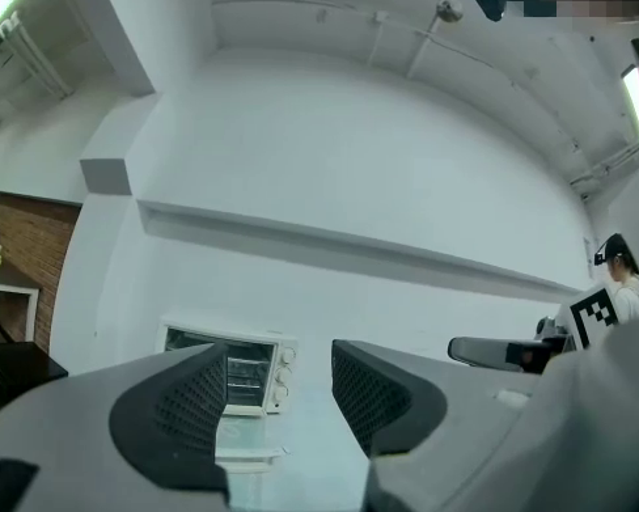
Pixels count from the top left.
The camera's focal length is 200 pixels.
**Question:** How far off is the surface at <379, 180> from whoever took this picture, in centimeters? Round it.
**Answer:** Approximately 106 centimeters

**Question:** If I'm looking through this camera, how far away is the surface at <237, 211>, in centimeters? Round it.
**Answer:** Approximately 87 centimeters

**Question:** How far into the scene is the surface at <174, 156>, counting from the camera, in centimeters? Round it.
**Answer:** Approximately 85 centimeters

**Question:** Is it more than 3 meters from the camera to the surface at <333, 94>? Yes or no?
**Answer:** No

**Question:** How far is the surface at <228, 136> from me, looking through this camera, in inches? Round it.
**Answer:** Approximately 37 inches

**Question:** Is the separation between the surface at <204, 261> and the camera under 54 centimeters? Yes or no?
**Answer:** No

